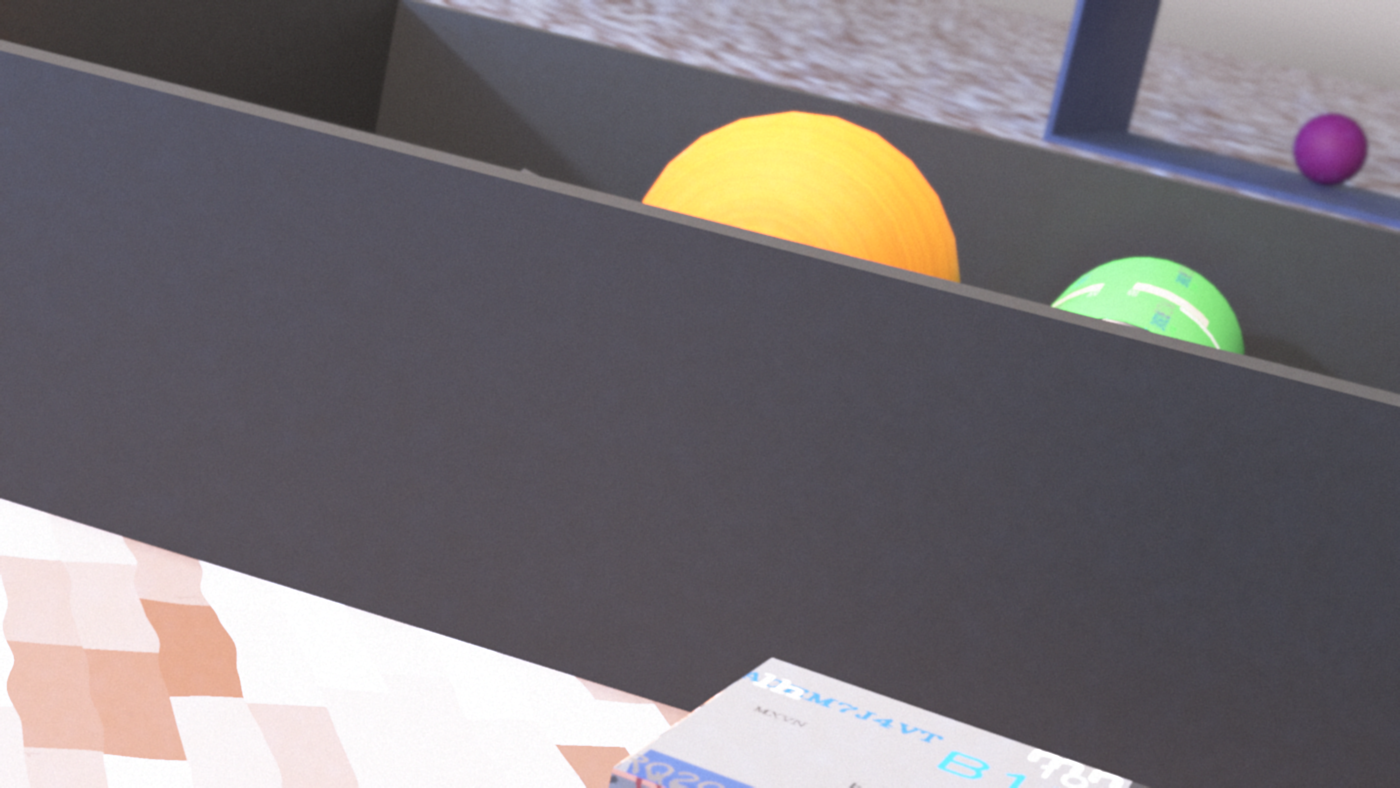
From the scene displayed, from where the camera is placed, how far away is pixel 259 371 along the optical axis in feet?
1.155

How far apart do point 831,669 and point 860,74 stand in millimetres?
1593

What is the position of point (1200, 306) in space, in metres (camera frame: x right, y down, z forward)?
(0.121, -0.021, 0.523)

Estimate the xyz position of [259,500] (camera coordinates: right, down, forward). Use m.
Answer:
(-0.072, 0.018, 0.356)

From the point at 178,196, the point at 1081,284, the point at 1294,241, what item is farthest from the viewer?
the point at 1294,241

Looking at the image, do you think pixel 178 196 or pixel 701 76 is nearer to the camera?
pixel 178 196

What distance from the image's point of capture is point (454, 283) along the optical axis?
0.340 metres

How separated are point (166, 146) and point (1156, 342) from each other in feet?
0.526

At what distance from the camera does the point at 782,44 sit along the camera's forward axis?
6.797ft

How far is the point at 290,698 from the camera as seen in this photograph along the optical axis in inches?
12.34

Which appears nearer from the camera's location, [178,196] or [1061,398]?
[1061,398]

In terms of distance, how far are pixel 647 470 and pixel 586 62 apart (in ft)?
1.030

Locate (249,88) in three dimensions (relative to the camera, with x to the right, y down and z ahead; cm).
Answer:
(-11.8, -8.0, 56.7)

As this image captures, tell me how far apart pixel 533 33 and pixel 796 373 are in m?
0.329

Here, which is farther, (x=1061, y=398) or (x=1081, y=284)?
(x=1081, y=284)

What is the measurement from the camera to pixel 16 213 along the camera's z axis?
36.0cm

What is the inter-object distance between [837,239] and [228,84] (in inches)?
7.14

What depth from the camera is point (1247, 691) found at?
0.316 metres

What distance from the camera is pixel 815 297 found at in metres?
0.325

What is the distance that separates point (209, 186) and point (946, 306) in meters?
0.121

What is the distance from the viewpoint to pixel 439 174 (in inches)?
13.31

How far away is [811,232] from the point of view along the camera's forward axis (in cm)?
46.6

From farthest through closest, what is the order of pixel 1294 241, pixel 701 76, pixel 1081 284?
pixel 701 76
pixel 1294 241
pixel 1081 284
